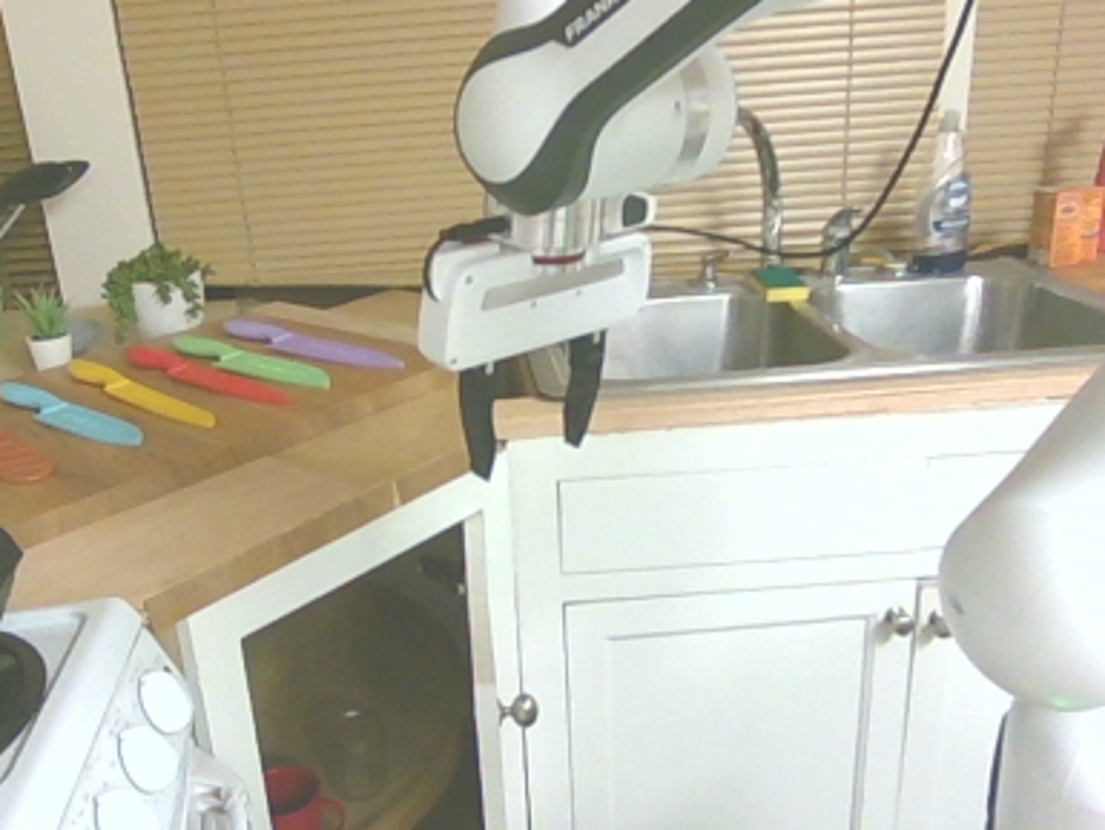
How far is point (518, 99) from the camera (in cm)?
61.5
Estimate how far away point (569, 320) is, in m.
0.83
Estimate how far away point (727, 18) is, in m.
0.54
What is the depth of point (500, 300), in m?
0.79
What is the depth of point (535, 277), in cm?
80.1
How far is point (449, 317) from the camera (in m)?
0.76
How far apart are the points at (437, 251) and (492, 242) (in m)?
0.05
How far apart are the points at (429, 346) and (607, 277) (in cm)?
15.7
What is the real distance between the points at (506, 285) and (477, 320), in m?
0.03
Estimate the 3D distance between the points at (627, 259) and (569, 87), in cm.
26.8
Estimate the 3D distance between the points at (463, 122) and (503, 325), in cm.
18.1
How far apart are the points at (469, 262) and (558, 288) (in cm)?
8.9
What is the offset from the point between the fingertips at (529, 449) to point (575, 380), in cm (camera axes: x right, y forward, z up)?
3.6, -0.2, 5.3
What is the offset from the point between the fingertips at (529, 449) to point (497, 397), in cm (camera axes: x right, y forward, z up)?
-2.6, -5.8, 3.8
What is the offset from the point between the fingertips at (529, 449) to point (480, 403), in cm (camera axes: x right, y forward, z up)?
-3.9, -6.2, 3.3
